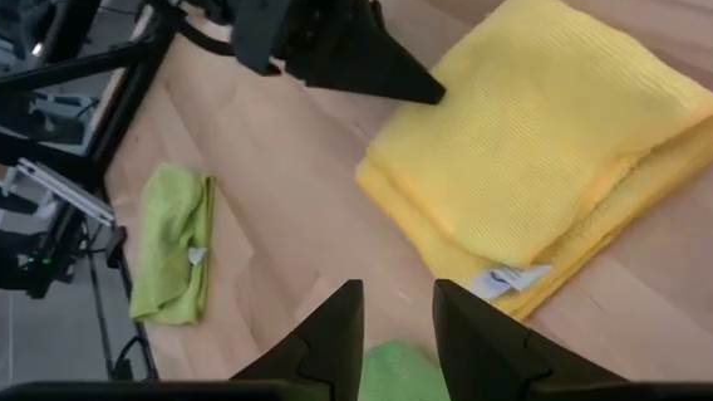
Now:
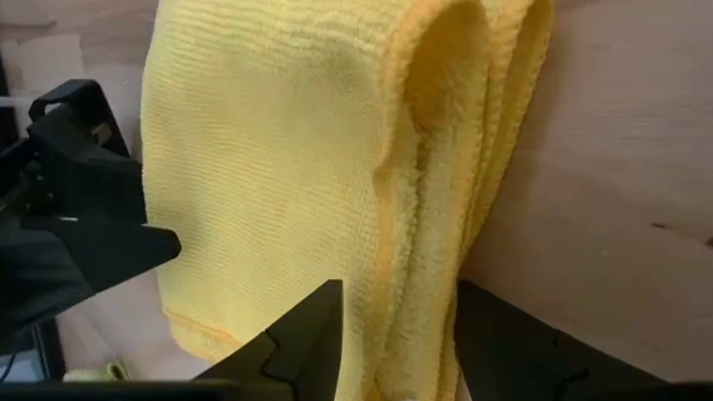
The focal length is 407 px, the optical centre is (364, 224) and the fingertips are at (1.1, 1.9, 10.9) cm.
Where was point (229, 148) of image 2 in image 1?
[512, 95]
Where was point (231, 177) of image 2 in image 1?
[499, 107]
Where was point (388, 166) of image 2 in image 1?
[628, 154]
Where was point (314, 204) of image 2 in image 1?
[553, 151]
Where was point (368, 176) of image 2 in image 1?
[610, 154]
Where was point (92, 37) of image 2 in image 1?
out of view
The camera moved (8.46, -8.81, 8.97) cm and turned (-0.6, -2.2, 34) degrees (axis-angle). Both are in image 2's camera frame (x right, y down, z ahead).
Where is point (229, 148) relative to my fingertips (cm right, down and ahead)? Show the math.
Same point in image 1: (512, 95)
Lens distortion: small
With the camera's turn undone = (512, 95) rotated by (0.6, 2.2, -34) degrees = (429, 23)
Shift in x = 429 - 229 = 200 px
Pixels from centre = 429 - 364 = 65 px
Depth = (focal length * move right - pixels from centre * move ahead) / shift = (407 * 8.46 - 65 * 8.97) / 200 = (3443.22 - 583.05) / 200 = 2860.17 / 200 = 14.3 cm
Right of the camera = (x - centre x) * depth / focal length = (229 - 364) * 14.3 / 407 = -4.7 cm
Down from the camera = (y - centre y) * depth / focal length = (148 - 224) * 14.3 / 407 = -2.7 cm
Offset = (right, down, depth) - fingertips = (-4.7, -2.7, 14.3) - (1.1, 1.9, 10.9) = (-5.8, -4.6, 3.4) cm
Between the fingers? no
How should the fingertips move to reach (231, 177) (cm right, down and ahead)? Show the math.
Same point in image 1: (499, 107)
Lens distortion: small
With the camera's turn undone = (499, 107) rotated by (0.6, 2.2, -34) degrees = (425, 41)
Shift in x = 425 - 231 = 194 px
Pixels from centre = 425 - 364 = 61 px
Depth = (focal length * move right - pixels from centre * move ahead) / shift = (407 * 8.46 - 61 * 8.97) / 194 = (3443.22 - 547.17) / 194 = 2896.05 / 194 = 14.9 cm
Right of the camera = (x - centre x) * depth / focal length = (231 - 364) * 14.9 / 407 = -4.9 cm
Down from the camera = (y - centre y) * depth / focal length = (177 - 224) * 14.9 / 407 = -1.7 cm
Offset = (right, down, depth) - fingertips = (-4.9, -1.7, 14.9) - (1.1, 1.9, 10.9) = (-6.0, -3.6, 4.0) cm
Between the fingers? no
